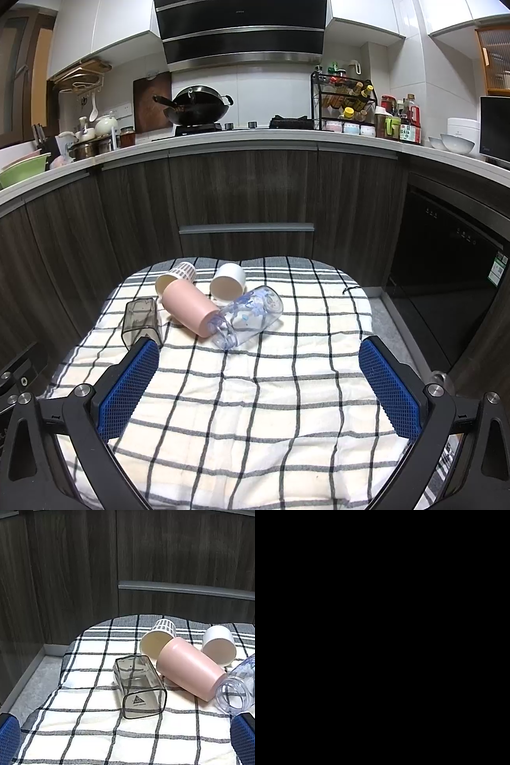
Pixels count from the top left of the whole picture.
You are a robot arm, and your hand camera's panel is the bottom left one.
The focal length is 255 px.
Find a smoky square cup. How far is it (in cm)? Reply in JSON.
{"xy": [139, 691], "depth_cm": 35.3}
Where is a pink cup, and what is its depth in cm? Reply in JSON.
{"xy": [190, 669], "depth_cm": 39.9}
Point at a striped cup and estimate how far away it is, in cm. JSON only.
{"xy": [157, 640], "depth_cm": 46.9}
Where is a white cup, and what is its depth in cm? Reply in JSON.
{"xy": [219, 644], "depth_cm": 45.6}
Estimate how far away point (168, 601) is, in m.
1.036
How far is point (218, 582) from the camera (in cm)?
95.4
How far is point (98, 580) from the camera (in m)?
1.036
